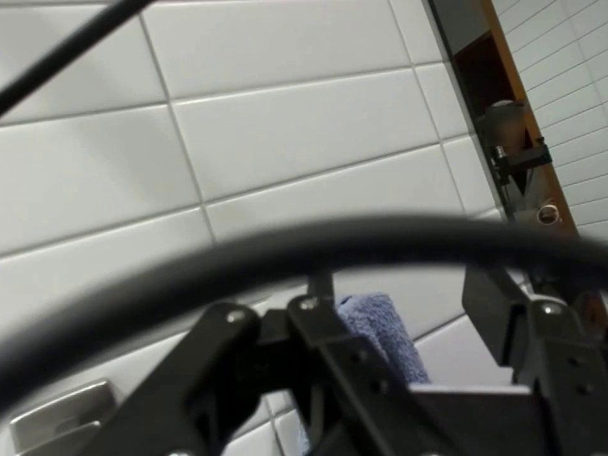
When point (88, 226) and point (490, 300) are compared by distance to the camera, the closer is point (490, 300).
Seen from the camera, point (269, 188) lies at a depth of 14 inches.
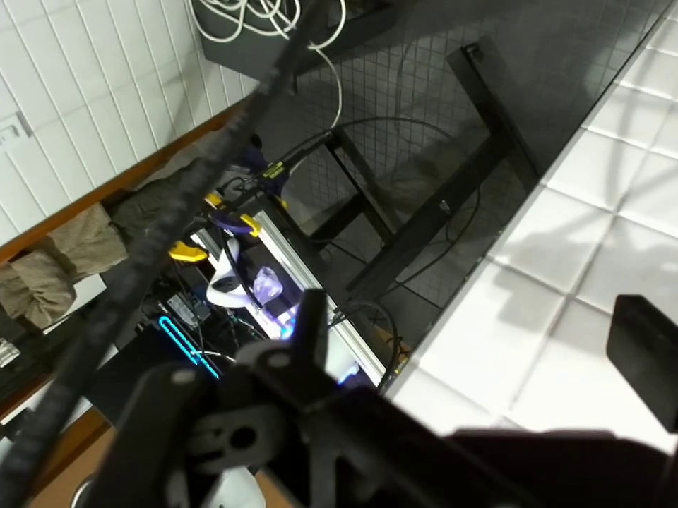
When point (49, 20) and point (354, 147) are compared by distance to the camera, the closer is point (49, 20).
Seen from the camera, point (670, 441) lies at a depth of 8 inches.
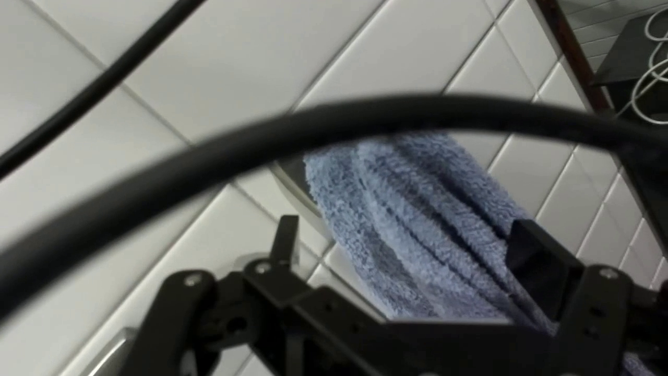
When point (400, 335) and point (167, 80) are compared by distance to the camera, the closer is point (400, 335).
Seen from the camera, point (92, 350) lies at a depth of 8 inches.
